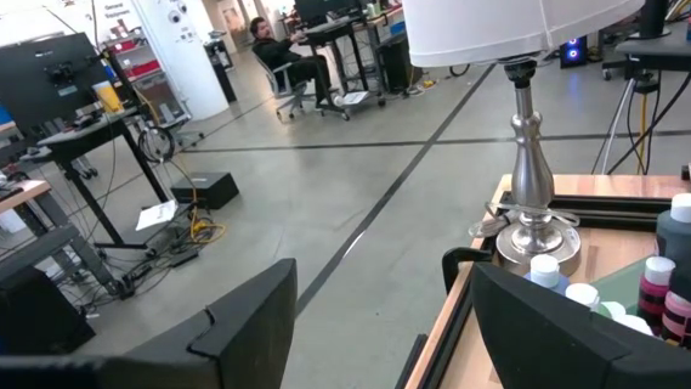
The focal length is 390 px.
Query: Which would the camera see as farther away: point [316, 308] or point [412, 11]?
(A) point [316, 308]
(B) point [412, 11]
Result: (A)
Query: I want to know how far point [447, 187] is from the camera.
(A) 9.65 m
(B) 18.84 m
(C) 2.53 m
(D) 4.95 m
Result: (C)
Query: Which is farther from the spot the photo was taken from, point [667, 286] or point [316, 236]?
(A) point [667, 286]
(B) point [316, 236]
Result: (B)
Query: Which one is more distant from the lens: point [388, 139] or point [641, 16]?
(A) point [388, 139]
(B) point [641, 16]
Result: (A)
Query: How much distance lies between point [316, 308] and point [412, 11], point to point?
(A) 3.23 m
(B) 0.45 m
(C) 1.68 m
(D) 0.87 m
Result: (C)
